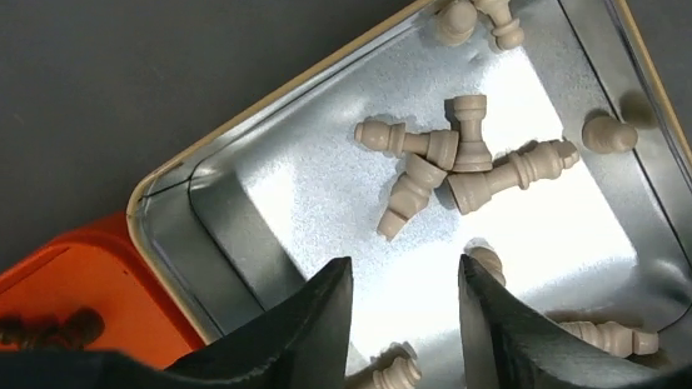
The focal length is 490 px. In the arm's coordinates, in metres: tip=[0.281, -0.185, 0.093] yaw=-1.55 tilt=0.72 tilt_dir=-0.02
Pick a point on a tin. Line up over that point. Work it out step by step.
Tin: pixel (305, 194)
Spot straight below the gripper: (400, 232)
Error right in the image: about -0.042 m
Error up in the image: about 0.015 m
Image right, in the arm's axes = (cos(yaw), sin(yaw)) = (cos(-1.55), sin(-1.55)) = (0.021, -1.000)
Image up, in the arm's axes = (-sin(yaw), cos(yaw)) = (1.000, 0.021)
Move = error right * image right + error up * image up = -0.042 * (0.021, -1.000) + 0.015 * (1.000, 0.021) = (0.014, 0.042) m
New position = tip + move = (0.281, -0.185) + (0.014, 0.042) = (0.295, -0.143) m
Length of the move = sqrt(0.014^2 + 0.042^2) = 0.044 m
Lined up before moving (within 0.02 m)? 0.044 >= 0.02, so no
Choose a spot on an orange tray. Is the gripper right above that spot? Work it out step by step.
Orange tray: pixel (44, 282)
Spot straight below the gripper: (400, 232)
Error right in the image: about -0.165 m
Error up in the image: about -0.025 m
Image right, in the arm's axes = (cos(yaw), sin(yaw)) = (cos(-1.55), sin(-1.55)) = (0.021, -1.000)
Image up, in the arm's axes = (-sin(yaw), cos(yaw)) = (1.000, 0.021)
Move = error right * image right + error up * image up = -0.165 * (0.021, -1.000) + (-0.025) * (1.000, 0.021) = (-0.028, 0.164) m
New position = tip + move = (0.281, -0.185) + (-0.028, 0.164) = (0.253, -0.021) m
Length of the move = sqrt((-0.028)^2 + 0.164^2) = 0.166 m
Lined up (within 0.02 m)? 0.166 >= 0.02, so no
